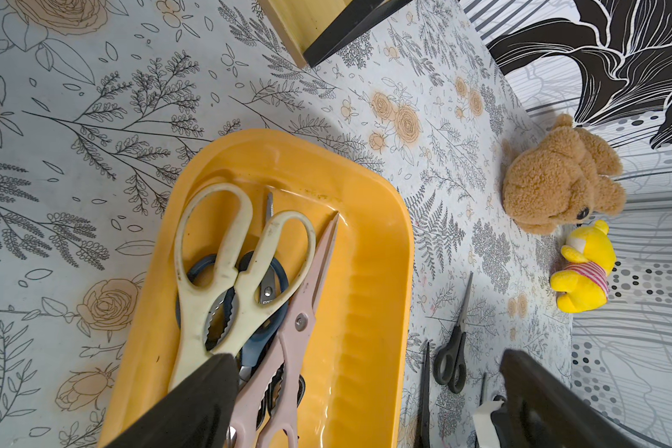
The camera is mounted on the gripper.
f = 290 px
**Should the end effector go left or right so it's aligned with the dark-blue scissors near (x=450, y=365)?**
right

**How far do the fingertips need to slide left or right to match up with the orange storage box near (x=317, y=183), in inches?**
left: 1.4

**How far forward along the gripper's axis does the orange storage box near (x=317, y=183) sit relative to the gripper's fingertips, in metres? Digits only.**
0.139

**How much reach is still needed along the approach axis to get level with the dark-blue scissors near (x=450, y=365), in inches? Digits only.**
6.2

